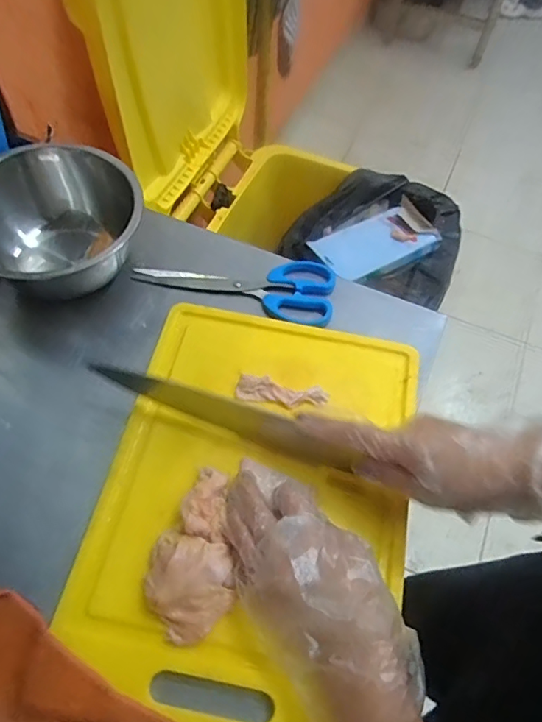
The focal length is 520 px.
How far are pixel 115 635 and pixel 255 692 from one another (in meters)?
0.105

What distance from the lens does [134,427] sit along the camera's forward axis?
446 mm

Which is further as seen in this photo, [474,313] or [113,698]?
[474,313]

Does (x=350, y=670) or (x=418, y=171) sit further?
(x=418, y=171)

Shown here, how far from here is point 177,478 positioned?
424 mm

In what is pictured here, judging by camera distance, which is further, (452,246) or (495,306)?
(495,306)

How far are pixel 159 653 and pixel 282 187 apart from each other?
907 mm

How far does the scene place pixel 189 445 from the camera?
437mm

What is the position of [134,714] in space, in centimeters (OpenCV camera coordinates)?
(-9.0, 23.2, 33.1)

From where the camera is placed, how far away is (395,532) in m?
0.410

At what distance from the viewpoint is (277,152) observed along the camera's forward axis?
1035 mm

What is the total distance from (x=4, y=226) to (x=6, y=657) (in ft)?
1.210

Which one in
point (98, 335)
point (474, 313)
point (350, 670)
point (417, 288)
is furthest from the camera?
point (474, 313)

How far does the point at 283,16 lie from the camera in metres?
1.115

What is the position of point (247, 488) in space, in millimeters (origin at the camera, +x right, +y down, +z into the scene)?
(-18, 96, 388)

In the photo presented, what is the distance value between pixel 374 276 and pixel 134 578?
25.30 inches

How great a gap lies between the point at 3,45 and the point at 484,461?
642mm

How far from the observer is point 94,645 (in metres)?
0.353

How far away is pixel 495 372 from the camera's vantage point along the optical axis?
1.475 meters

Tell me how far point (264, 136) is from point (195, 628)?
3.993 feet

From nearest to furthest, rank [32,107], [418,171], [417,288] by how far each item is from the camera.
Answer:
[32,107] → [417,288] → [418,171]

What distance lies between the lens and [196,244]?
57.8cm

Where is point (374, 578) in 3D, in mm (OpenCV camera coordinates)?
(69, 144, 338)
